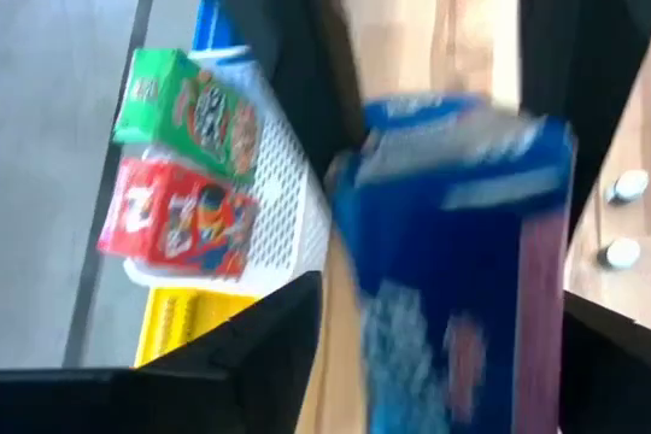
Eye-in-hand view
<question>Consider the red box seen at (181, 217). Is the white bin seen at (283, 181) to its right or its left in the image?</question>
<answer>right</answer>
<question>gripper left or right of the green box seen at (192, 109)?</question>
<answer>right</answer>
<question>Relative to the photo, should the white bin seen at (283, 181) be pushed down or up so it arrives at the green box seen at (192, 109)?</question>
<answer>up</answer>
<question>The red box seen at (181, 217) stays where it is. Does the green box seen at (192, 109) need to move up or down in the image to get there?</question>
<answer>down</answer>
